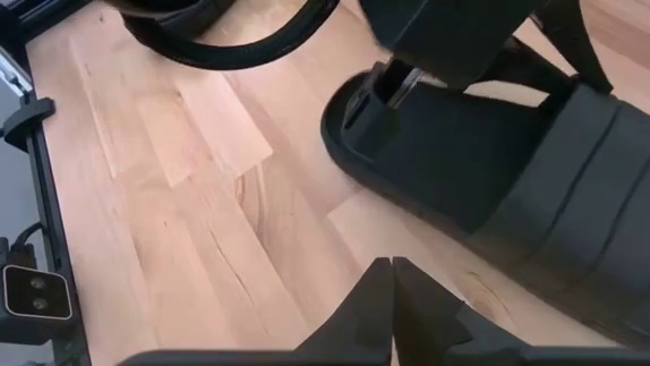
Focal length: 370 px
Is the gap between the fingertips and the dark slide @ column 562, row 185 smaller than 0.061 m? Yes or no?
No.
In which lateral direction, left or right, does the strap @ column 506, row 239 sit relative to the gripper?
right
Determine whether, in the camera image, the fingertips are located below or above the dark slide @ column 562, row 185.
Below.
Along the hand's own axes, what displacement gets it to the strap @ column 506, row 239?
0.061 m right, 0.024 m down and 0.070 m forward.
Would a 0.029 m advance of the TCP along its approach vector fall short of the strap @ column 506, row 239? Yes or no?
Yes.
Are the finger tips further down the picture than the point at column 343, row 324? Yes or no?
No.
